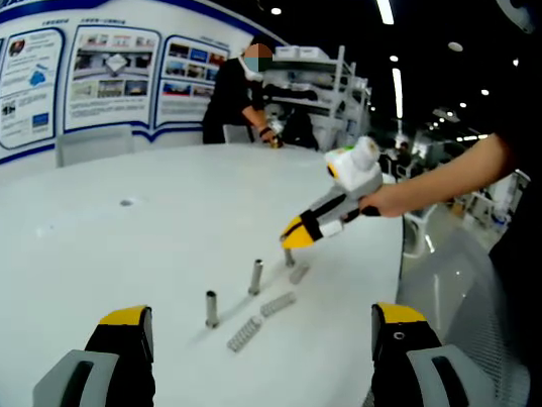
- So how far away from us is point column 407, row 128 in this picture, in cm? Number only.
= 400.0
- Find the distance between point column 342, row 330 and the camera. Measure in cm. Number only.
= 24.3
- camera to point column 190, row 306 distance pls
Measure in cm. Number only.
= 24.2
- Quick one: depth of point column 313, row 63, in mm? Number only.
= 2131
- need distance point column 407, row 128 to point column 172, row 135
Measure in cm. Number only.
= 474.1
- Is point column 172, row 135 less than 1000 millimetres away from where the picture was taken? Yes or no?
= no
